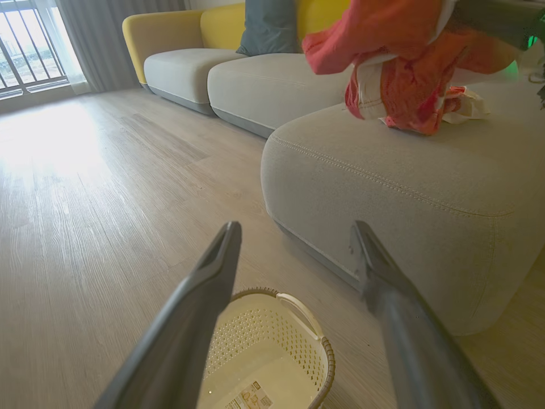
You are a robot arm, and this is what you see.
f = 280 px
### What distance is the point at (154, 284) from the camera at (mm)? Tell me briefly.
Its depth is about 757 millimetres.

### What distance is the point at (344, 311) from the camera at (mm)? Tell me briefly.
Its depth is about 620 millimetres.

### What distance is the point at (29, 87) from the camera at (mm)? Tell me briefly.
Its depth is about 2704 millimetres.

### What distance is the point at (24, 287) from the camera at (mm)? Tell me briefly.
Its depth is about 812 millimetres.

### What distance is the point at (72, 97) from the camera at (mm)? Tell me briefly.
Its depth is about 2861 millimetres.

